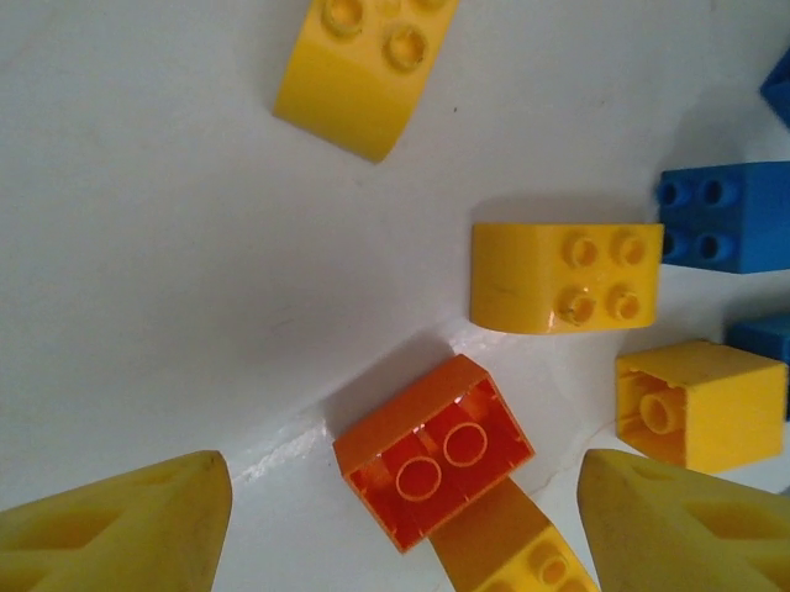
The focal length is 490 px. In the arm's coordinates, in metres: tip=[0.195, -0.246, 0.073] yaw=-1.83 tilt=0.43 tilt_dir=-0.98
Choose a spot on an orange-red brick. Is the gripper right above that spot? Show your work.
Orange-red brick: at (432, 466)
Going straight down, the gripper lands at: (349, 388)
Offset right in the image ~ 0.018 m
Offset up in the image ~ -0.018 m
Image right, in the arm's axes = (cos(yaw), sin(yaw)) = (cos(-1.83), sin(-1.83)) = (-0.256, -0.967)
Image up, in the arm's axes = (-sin(yaw), cos(yaw)) = (0.967, -0.256)
Move = offset right * image right + offset up * image up = 0.018 * (-0.256, -0.967) + (-0.018) * (0.967, -0.256) = (-0.022, -0.013) m
New position = tip + move = (0.195, -0.246) + (-0.022, -0.013) = (0.173, -0.259) m
Length of the move = sqrt((-0.022)**2 + (-0.013)**2) = 0.026 m
Lined up (within 0.02 m)? 0.026 >= 0.02, so no
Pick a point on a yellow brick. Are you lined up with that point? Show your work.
Yellow brick: at (512, 561)
Going straight down, the gripper lands at: (349, 388)
Offset right in the image ~ 0.034 m
Offset up in the image ~ -0.039 m
Image right, in the arm's axes = (cos(yaw), sin(yaw)) = (cos(-1.83), sin(-1.83)) = (-0.256, -0.967)
Image up, in the arm's axes = (-sin(yaw), cos(yaw)) = (0.967, -0.256)
Move = offset right * image right + offset up * image up = 0.034 * (-0.256, -0.967) + (-0.039) * (0.967, -0.256) = (-0.046, -0.023) m
New position = tip + move = (0.195, -0.246) + (-0.046, -0.023) = (0.149, -0.269) m
Length of the move = sqrt((-0.046)**2 + (-0.023)**2) = 0.051 m
Lined up (within 0.02 m)? 0.051 >= 0.02, so no
